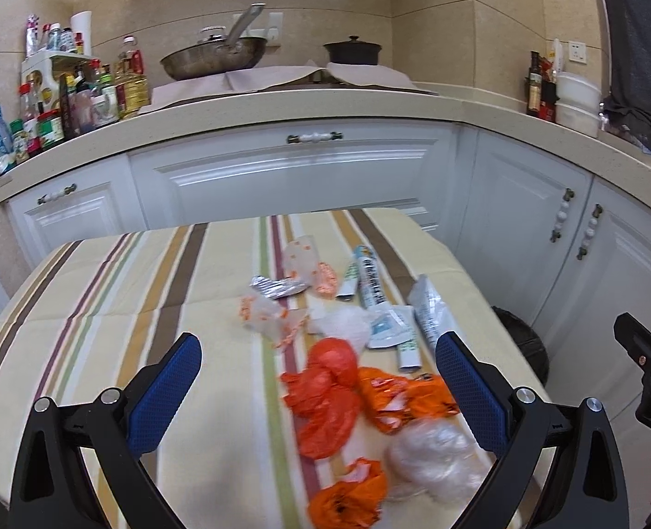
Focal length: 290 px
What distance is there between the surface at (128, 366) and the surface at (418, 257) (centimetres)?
38 cm
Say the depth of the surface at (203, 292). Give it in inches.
13 in
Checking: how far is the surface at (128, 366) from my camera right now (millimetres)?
230 mm
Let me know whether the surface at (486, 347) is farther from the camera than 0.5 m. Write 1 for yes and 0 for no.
0
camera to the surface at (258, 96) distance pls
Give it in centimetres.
45 cm
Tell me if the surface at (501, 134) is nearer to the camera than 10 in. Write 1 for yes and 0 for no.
0
